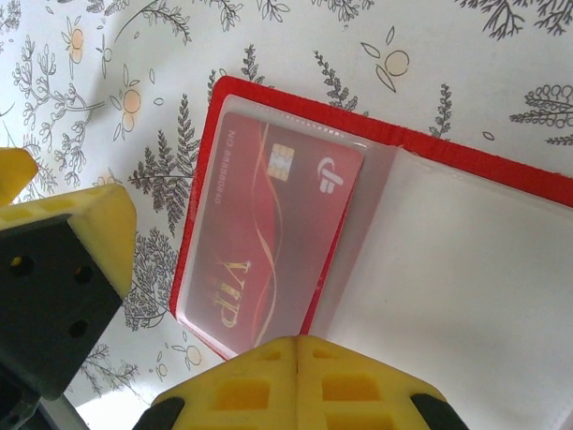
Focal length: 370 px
distance from camera to point x=499, y=378 in cm? Answer in JSON. -> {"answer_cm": 9.4}
If I'm looking through this camera, how far away is point x=133, y=325 in cm? Answer in JSON. -> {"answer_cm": 18.9}
Estimate the distance that separates the red card holder @ x=477, y=252 and point x=430, y=238. (Unit: cm) Answer in JSON. -> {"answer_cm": 1.3}
please estimate depth for point x=177, y=260
(Unit: cm) Answer in JSON. -> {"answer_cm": 16.7}
